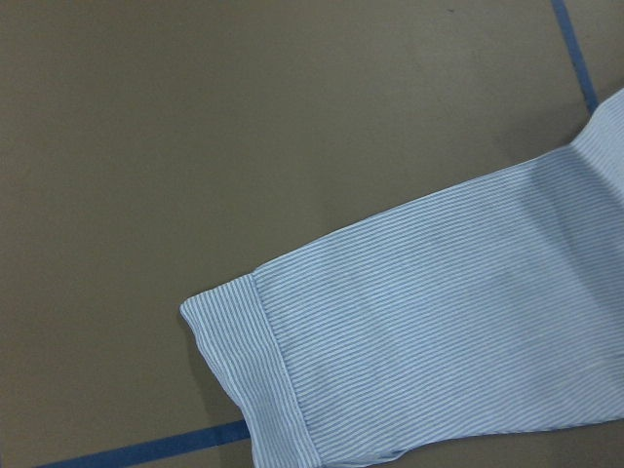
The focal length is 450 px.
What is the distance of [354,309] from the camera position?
0.261 m

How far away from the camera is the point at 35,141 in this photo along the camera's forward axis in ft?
0.847

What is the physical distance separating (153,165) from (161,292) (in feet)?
0.243

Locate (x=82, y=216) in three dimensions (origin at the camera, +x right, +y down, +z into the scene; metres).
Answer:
(-0.129, -0.011, 0.254)

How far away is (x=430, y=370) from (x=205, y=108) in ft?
0.675

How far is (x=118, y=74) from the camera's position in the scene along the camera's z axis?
0.273 m

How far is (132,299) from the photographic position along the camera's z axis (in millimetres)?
250

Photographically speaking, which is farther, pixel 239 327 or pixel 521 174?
pixel 521 174

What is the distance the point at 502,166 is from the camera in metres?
0.298

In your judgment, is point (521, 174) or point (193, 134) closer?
point (193, 134)

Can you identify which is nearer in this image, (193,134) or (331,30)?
(193,134)

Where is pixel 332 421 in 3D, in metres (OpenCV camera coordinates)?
(0.011, 0.101, 0.247)

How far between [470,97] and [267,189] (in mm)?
151

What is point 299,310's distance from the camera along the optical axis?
26.0 cm

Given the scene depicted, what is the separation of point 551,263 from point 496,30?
0.166 metres

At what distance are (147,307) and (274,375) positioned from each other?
79 millimetres

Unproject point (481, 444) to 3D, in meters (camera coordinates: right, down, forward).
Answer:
(0.098, 0.120, 0.262)

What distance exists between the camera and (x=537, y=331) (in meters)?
0.278

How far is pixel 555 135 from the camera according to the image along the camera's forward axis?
308mm

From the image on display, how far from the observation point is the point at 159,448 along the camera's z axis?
23.7cm

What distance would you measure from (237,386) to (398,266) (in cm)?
11.5
